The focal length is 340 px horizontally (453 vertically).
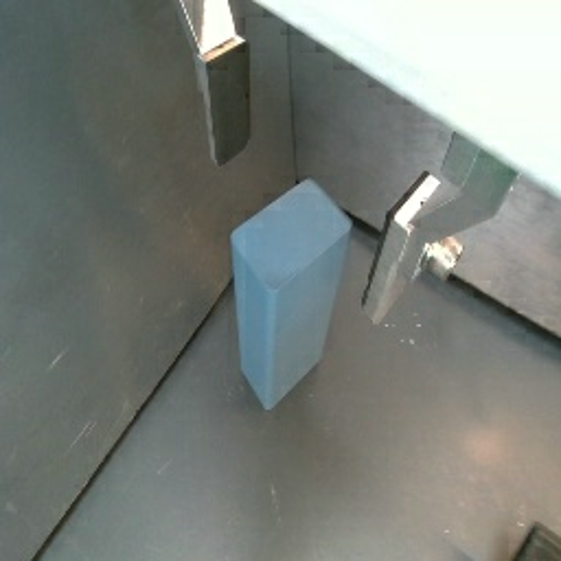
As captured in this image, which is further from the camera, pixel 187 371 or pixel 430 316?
pixel 430 316

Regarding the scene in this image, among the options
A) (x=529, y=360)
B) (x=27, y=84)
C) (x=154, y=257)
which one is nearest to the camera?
(x=27, y=84)

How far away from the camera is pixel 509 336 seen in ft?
0.830

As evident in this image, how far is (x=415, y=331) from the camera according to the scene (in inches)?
9.95

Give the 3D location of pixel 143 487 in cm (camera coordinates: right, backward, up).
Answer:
(-7.6, -19.9, -9.0)

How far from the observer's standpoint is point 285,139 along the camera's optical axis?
299 millimetres

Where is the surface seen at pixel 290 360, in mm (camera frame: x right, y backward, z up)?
(10, -199, -34)

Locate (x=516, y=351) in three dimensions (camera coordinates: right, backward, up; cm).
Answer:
(17.7, -24.8, -3.8)

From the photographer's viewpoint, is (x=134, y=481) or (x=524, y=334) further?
(x=524, y=334)

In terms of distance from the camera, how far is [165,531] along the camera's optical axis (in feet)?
0.623

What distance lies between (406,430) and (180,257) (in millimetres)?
171

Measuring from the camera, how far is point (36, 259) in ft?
0.589

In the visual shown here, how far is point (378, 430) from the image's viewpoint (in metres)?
0.219

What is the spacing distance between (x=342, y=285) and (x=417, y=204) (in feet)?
0.535

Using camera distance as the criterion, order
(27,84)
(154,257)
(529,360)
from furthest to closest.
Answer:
(529,360) > (154,257) > (27,84)

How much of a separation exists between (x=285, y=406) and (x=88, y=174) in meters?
0.160

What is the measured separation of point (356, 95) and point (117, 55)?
18.1 cm

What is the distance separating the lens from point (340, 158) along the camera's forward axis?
0.959 feet

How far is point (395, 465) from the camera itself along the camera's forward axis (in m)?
0.210

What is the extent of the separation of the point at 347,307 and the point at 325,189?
0.085m

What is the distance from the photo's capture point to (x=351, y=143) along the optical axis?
28.8 centimetres

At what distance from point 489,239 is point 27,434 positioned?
310 mm

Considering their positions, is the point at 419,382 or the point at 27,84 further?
the point at 419,382
